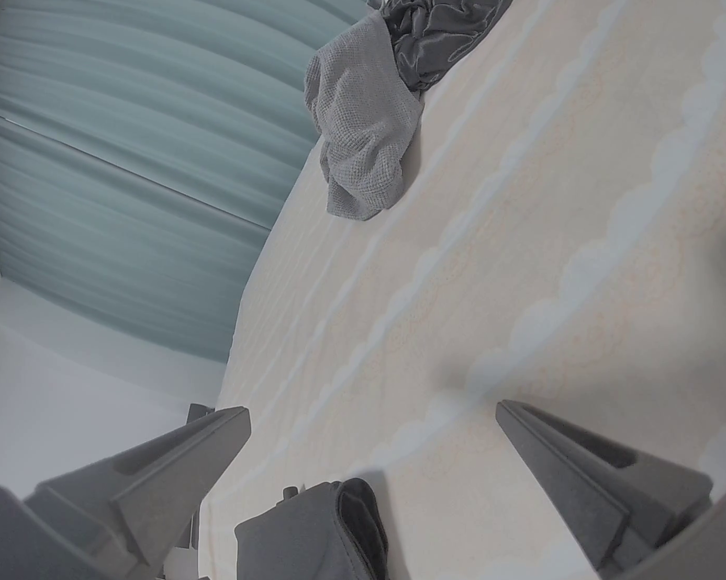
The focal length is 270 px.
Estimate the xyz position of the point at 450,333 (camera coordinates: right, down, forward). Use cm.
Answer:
(4.4, 2.2, 13.2)

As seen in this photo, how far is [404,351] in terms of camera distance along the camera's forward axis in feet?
0.52

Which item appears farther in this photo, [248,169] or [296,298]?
[248,169]

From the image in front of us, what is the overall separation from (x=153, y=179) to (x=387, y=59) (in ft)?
5.31

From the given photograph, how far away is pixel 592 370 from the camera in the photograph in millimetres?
71

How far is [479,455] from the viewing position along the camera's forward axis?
9.7 cm

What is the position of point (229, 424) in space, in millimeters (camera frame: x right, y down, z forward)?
(-44, 45, 80)

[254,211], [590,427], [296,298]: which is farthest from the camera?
[254,211]

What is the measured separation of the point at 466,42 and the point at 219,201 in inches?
60.57

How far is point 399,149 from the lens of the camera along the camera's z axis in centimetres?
20.9

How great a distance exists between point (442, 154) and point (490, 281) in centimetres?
12.0

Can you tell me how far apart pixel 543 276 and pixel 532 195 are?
0.137 feet

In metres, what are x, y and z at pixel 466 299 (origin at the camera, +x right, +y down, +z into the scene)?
(0.051, 0.005, 0.130)

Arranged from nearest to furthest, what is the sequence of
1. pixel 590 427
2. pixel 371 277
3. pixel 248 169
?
pixel 590 427 → pixel 371 277 → pixel 248 169

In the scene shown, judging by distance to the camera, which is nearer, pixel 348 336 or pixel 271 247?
pixel 348 336

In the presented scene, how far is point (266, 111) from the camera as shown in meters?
1.12

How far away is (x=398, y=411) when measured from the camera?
0.479 feet

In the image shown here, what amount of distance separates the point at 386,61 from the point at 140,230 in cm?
188.3

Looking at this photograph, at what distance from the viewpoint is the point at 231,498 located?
42.7 cm

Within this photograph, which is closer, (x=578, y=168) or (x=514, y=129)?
(x=578, y=168)

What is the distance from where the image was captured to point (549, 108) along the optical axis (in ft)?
0.36

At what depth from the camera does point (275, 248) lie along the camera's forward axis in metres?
0.89

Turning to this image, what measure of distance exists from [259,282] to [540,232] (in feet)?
3.10
